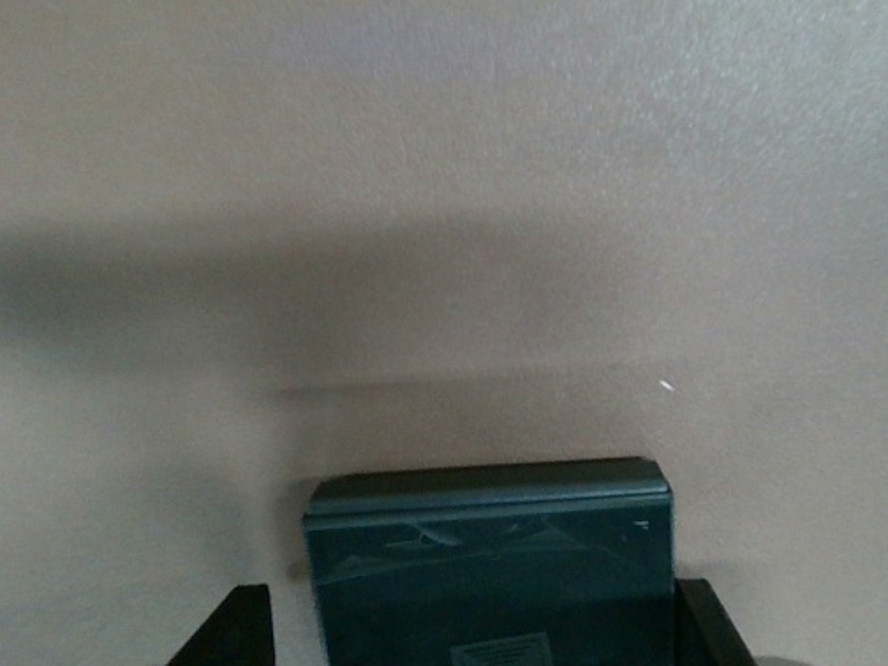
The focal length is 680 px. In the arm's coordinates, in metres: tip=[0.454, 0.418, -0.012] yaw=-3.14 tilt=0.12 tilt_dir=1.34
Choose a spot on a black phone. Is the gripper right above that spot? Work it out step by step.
Black phone: pixel (488, 599)
Where the gripper would land: (473, 594)
Error right in the picture: about 0.006 m
Error up in the picture: about 0.018 m
Picture right, in the arm's axes = (cos(yaw), sin(yaw)) = (cos(-3.14), sin(-3.14)) = (-1.000, -0.002)
Picture up, in the arm's axes = (-sin(yaw), cos(yaw)) = (0.002, -1.000)
Move = error right * picture right + error up * picture up = 0.006 * (-1.000, -0.002) + 0.018 * (0.002, -1.000) = (-0.006, -0.018) m
Target = tip + move = (0.454, 0.418) + (-0.006, -0.018) = (0.448, 0.400) m
Distance to move = sqrt((-0.006)^2 + (-0.018)^2) = 0.019 m
Lined up (within 0.02 m)? 0.019 < 0.02, so yes
